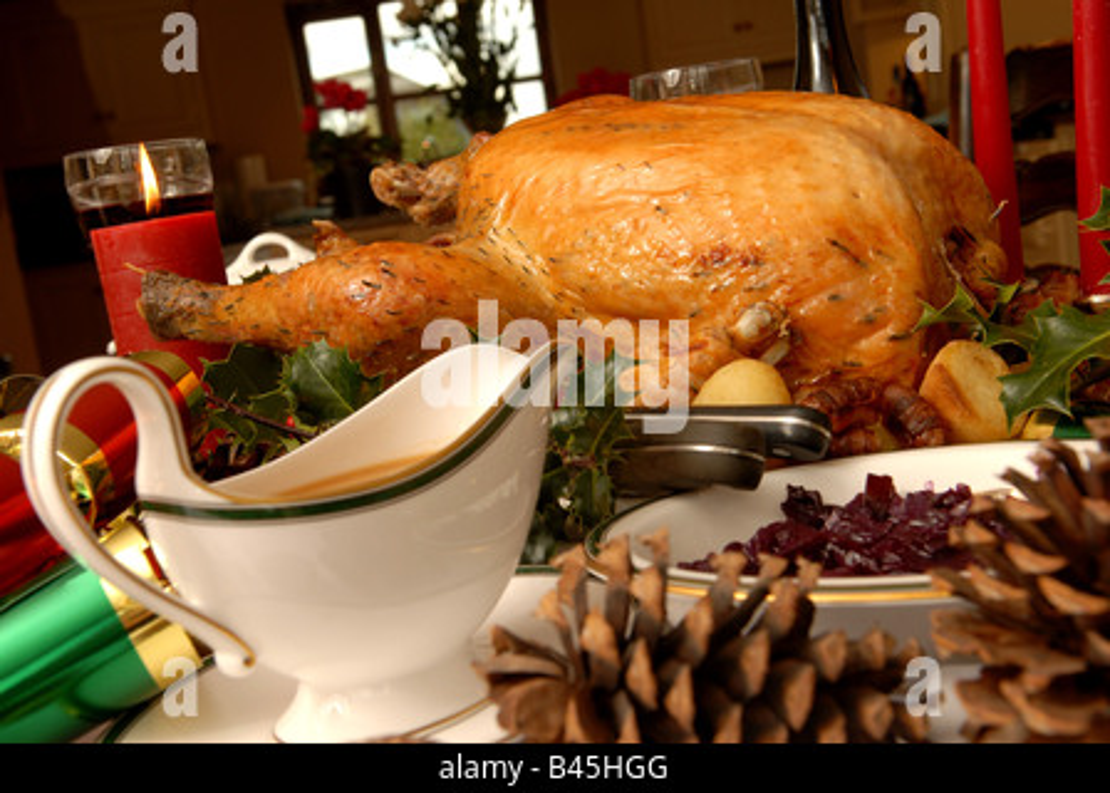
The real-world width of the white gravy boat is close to 0.09 meters.
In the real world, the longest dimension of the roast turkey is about 0.40 meters.
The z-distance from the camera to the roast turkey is 0.85 meters.
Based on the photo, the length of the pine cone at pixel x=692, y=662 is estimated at 0.11 meters.
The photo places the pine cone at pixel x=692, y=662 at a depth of 0.48 meters.
